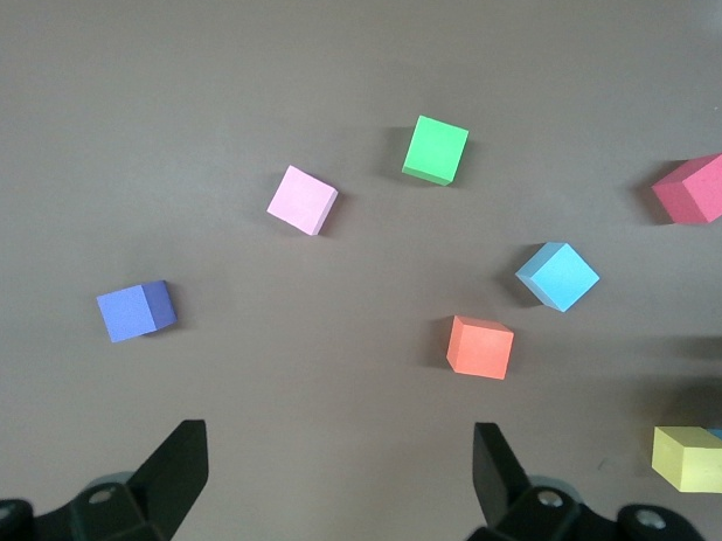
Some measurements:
How much distance lies between point (340, 510) and point (500, 422), point to point (centimeters)? Round it.
26 centimeters
What's the range from the camera to point (500, 422) (centimeters)? Round it.
62 centimeters
Depth to point (194, 467), please. (Unit: centimeters) Round it.
14 centimeters
Give the depth of point (369, 168) relative to the camera. (Unit: centimeters) Round it.
59 centimeters
